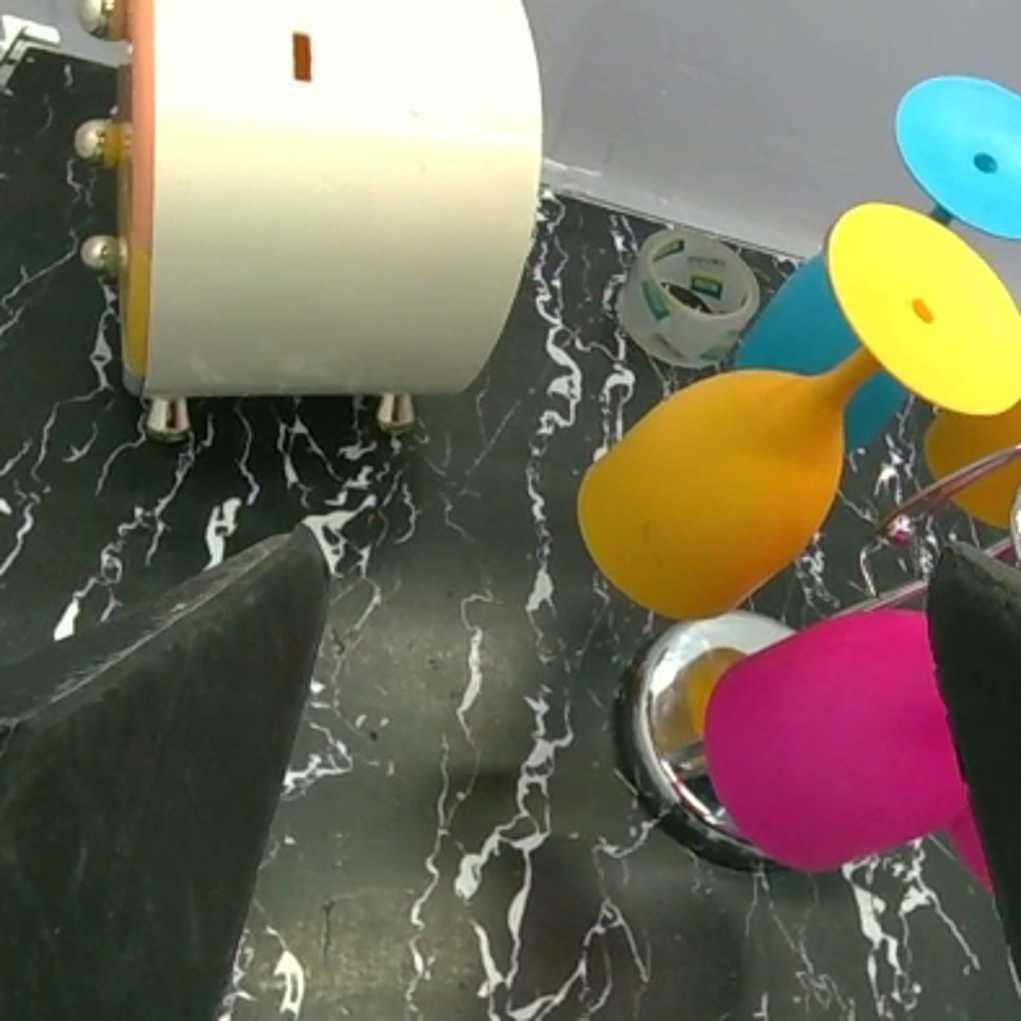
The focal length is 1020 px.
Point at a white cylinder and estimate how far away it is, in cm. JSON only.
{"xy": [332, 97], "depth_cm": 41.8}
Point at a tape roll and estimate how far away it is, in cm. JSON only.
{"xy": [680, 332], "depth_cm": 71.6}
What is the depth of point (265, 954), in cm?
43.2
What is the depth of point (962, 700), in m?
0.13
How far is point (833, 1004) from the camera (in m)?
0.51
